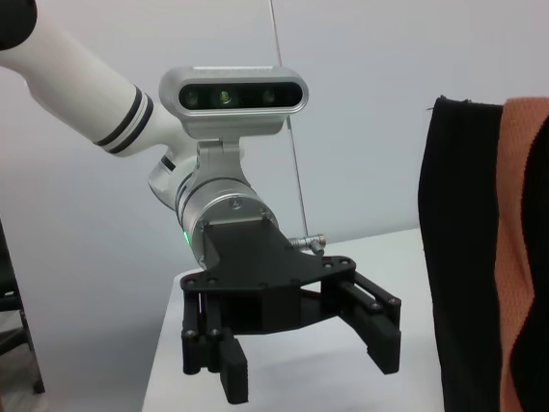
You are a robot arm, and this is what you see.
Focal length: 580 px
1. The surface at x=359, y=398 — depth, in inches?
I'd estimate 16.3 inches.
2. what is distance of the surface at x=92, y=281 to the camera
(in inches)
The camera is 31.8 inches from the surface at x=92, y=281.
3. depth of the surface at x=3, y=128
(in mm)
About 763 millimeters.
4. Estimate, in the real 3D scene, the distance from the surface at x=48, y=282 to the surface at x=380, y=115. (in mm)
Looks like 506 millimeters.
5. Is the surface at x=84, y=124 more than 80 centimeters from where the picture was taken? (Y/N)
N
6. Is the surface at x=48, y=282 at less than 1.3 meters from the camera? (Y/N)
Y
